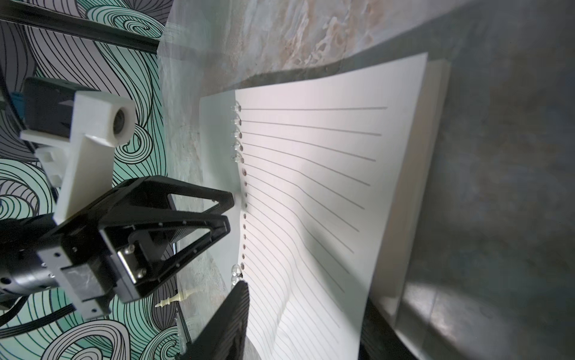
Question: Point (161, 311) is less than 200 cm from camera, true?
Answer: Yes

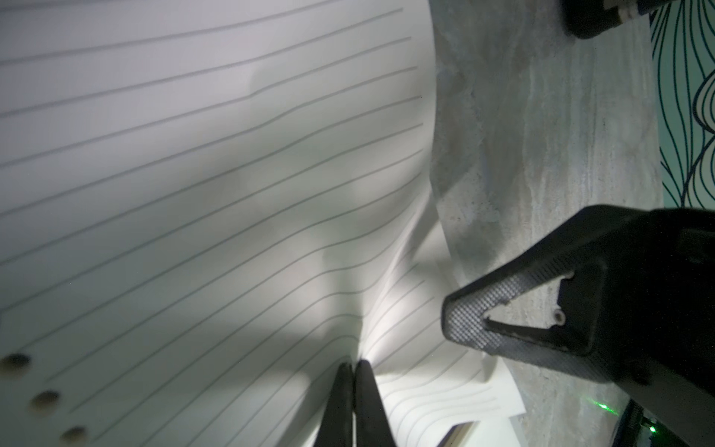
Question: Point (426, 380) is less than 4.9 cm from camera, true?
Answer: No

